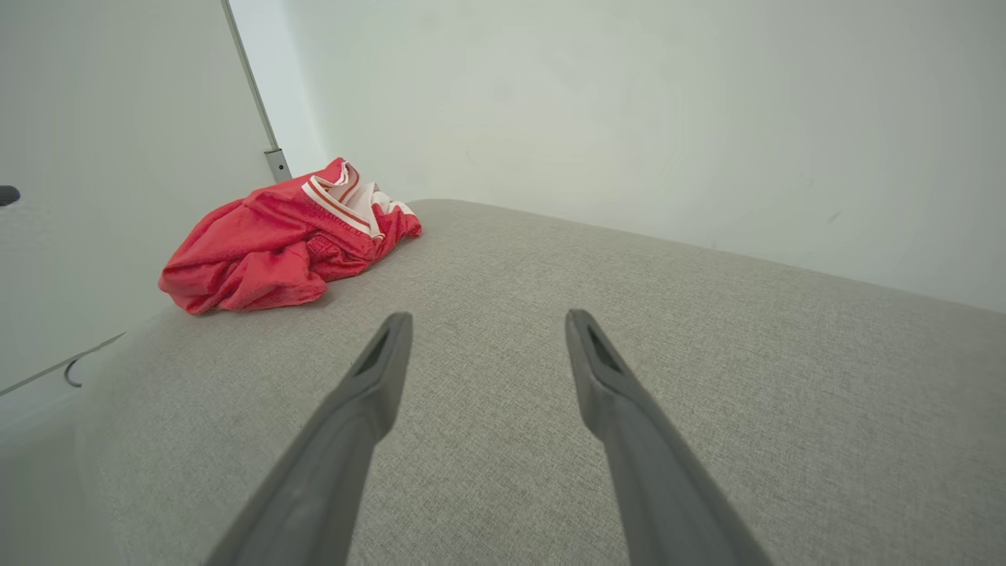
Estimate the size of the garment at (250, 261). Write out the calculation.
Actual span ≈ 23.8 cm
Edges: (172, 298), (389, 197)
Span in pixels = √((389 − 172)² + (298 − 197)²) = 239 px
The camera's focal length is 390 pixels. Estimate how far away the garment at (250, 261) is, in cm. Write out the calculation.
Distance = focal length × actual span ÷ span in pixels = 390 × 23.8 ÷ 239 = 38.8 cm
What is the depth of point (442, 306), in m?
0.32
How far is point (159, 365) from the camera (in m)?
0.32
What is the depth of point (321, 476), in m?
0.07
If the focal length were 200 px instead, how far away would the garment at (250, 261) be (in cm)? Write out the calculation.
Distance = focal length × actual span ÷ span in pixels = 200 × 23.8 ÷ 239 = 19.9 cm
